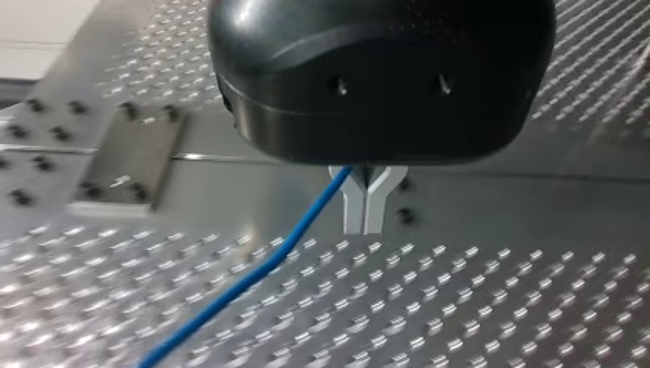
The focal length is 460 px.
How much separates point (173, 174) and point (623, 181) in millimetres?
317

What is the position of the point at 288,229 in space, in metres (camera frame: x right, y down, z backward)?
(-0.026, 0.019, -0.289)

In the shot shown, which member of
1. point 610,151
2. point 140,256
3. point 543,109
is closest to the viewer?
point 140,256

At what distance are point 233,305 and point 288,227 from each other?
61 millimetres

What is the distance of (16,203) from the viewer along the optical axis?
0.29m

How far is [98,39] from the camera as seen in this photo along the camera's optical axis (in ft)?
1.38

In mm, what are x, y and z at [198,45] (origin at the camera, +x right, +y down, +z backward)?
(-119, -138, -422)

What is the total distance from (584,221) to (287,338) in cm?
21.0

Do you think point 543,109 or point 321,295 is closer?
point 321,295

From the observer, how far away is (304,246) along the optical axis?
0.28 meters

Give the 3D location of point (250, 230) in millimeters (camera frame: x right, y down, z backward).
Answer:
(-49, 20, -286)

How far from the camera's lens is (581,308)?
264mm

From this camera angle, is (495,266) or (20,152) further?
(20,152)

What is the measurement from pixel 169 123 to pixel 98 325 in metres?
0.16

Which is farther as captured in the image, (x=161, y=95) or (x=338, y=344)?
(x=161, y=95)

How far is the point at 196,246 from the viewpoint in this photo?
27.6 centimetres

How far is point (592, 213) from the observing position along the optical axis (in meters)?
0.31

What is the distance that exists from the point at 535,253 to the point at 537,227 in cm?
2.2

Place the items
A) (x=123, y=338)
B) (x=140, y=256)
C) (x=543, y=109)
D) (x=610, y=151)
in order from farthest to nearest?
(x=543, y=109), (x=610, y=151), (x=140, y=256), (x=123, y=338)

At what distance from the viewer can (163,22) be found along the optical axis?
447 mm

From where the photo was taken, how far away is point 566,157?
0.35 meters

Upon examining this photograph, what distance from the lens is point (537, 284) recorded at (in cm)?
27.4

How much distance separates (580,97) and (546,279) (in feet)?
0.68
